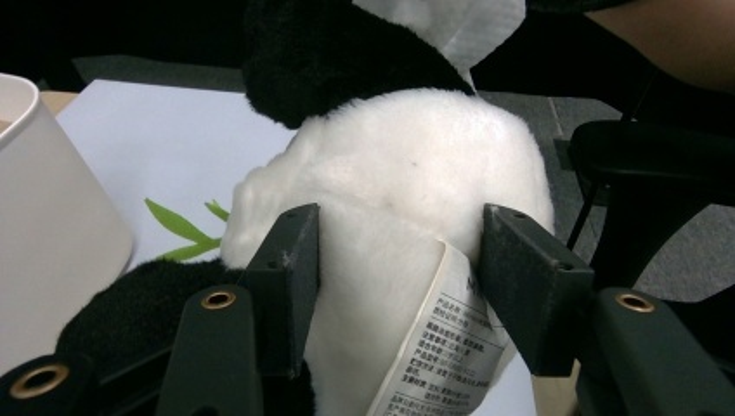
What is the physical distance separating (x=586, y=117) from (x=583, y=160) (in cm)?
142.9

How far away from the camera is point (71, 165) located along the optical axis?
238mm

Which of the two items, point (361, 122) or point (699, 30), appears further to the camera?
point (699, 30)

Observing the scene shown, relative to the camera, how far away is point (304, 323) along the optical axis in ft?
0.265

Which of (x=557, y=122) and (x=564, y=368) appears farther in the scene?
(x=557, y=122)

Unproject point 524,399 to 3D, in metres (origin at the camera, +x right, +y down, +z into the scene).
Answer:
(0.107, 0.130, 0.255)

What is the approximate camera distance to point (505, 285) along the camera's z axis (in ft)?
0.289

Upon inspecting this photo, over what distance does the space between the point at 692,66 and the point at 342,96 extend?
1.029 ft

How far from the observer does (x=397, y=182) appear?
11.1 centimetres

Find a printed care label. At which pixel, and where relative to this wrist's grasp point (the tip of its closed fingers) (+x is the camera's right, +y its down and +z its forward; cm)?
(439, 345), offset (0.8, 2.7, -2.0)

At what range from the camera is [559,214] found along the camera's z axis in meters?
1.236

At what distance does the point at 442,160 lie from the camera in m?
0.122

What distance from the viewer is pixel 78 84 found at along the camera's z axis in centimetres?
145.7

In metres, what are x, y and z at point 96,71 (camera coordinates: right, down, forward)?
(-1.056, -0.530, 1.449)

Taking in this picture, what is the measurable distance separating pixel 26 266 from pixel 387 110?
0.761 ft

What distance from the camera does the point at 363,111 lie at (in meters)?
0.130

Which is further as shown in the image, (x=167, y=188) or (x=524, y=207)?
(x=167, y=188)

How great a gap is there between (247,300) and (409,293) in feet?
0.140
